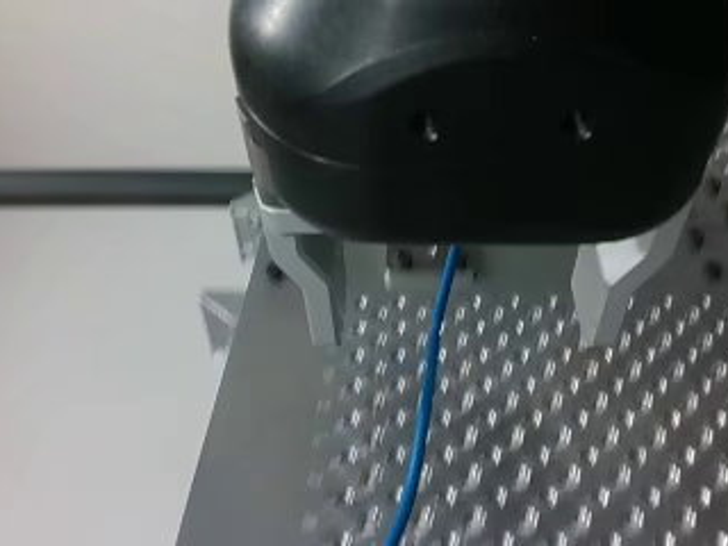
> Out of pixel (117, 83) and pixel (287, 333), which one is the farther away?
pixel (117, 83)
> is pixel (237, 358) closer than 16cm to the camera
no
> How far from the camera would you say pixel (76, 128) is in centimetres? Leave out the unit.
174.6
> Judging by depth only, is pixel (46, 146) nearer to the viewer than pixel (383, 353)?
no
